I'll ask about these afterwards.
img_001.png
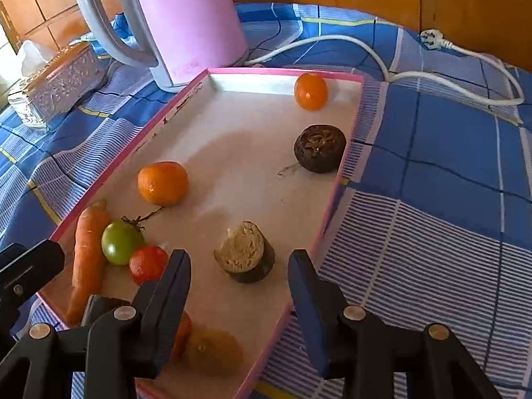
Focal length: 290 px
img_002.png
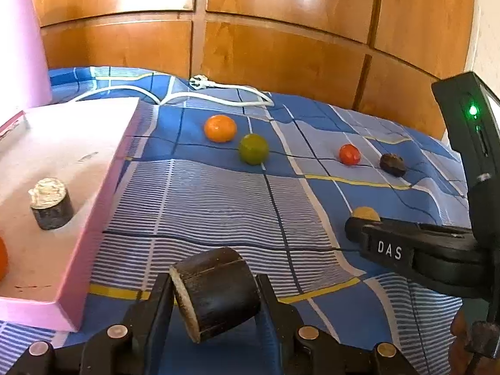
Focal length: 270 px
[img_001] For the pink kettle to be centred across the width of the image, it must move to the right.
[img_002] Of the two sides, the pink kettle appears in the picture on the left.
